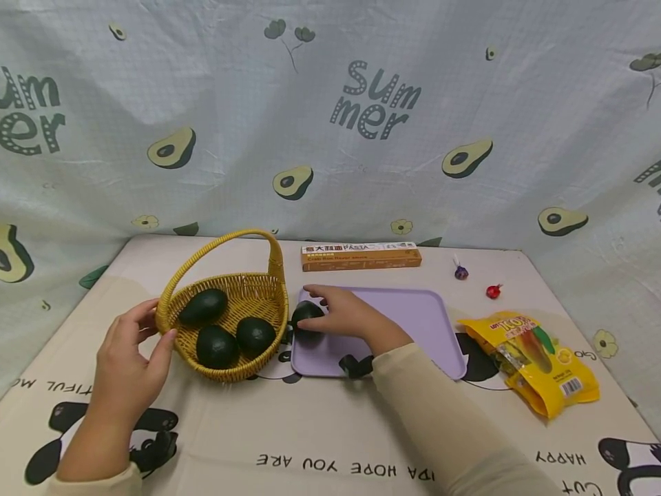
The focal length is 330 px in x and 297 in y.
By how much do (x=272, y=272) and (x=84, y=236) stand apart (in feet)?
1.197

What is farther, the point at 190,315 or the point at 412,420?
the point at 190,315

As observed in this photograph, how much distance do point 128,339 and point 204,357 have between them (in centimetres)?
15.3

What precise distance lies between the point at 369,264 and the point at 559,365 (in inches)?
15.42

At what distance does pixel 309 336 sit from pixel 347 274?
18.3 cm

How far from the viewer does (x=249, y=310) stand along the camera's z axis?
641 millimetres

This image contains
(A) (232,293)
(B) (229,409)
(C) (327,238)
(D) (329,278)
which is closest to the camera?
(B) (229,409)

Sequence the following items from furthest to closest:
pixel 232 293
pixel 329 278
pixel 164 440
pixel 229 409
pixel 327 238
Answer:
pixel 327 238, pixel 329 278, pixel 232 293, pixel 229 409, pixel 164 440

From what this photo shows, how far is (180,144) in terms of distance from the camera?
61.0 centimetres

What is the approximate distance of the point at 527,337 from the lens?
0.576 m

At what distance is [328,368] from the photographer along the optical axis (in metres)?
0.560

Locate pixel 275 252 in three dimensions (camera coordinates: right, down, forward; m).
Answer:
(-0.096, 0.010, 0.574)

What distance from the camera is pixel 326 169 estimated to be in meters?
0.703

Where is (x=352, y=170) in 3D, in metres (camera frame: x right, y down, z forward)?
(0.047, -0.181, 0.700)

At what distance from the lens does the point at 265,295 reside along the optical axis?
0.657 meters

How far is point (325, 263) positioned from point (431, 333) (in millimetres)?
267

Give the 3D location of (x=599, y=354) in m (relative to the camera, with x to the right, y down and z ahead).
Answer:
(0.490, 0.215, 0.611)

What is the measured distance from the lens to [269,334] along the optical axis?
545mm

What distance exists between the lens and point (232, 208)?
77.2 centimetres

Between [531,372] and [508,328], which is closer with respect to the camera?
[531,372]

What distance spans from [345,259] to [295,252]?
0.146 m

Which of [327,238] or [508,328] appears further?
[327,238]

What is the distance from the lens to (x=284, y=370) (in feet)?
1.811
